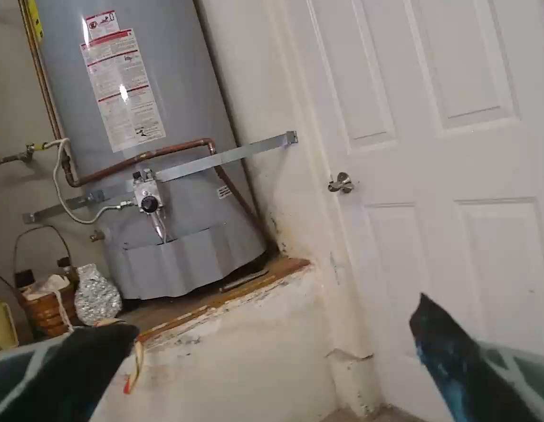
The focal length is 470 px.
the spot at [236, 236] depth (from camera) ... 171 cm
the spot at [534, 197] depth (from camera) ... 96 cm
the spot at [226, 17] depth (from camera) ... 171 cm
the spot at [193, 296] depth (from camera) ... 165 cm
